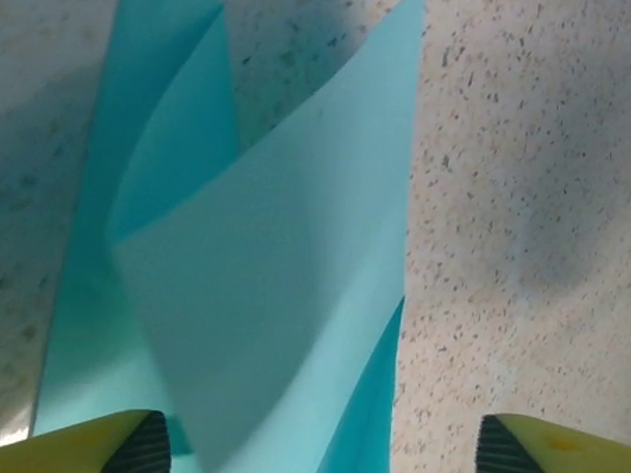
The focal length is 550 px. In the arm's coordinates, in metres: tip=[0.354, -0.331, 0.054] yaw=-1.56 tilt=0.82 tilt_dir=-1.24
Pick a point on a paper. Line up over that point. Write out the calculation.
Paper: at (180, 272)
Where the gripper would land: (191, 359)
Error right in the picture ~ -0.003 m
Error up in the picture ~ 0.022 m
Picture right, in the arm's axes = (cos(yaw), sin(yaw)) = (cos(-1.56), sin(-1.56)) = (0.011, -1.000)
Picture up, in the arm's axes = (-sin(yaw), cos(yaw)) = (1.000, 0.011)
Move = error right * picture right + error up * picture up = -0.003 * (0.011, -1.000) + 0.022 * (1.000, 0.011) = (0.022, 0.003) m
New position = tip + move = (0.354, -0.331) + (0.022, 0.003) = (0.376, -0.328) m
Distance to move = sqrt(0.022**2 + 0.003**2) = 0.022 m
Lined up already (within 0.02 m)? 0.022 >= 0.02, so no
